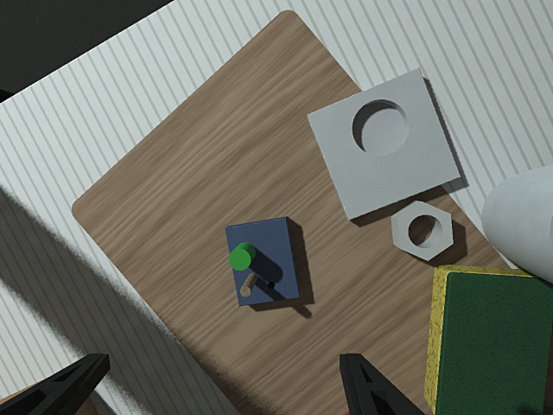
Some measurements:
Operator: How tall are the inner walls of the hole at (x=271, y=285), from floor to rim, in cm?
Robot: approx. 1.1 cm
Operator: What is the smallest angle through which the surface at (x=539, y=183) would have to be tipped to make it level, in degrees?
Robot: approx. 88 degrees
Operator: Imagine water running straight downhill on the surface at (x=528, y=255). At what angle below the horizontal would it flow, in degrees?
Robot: approx. 88 degrees
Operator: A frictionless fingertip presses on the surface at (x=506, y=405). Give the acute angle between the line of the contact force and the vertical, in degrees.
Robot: approx. 0 degrees
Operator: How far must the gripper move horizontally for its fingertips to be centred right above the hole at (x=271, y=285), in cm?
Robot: approx. 2.0 cm
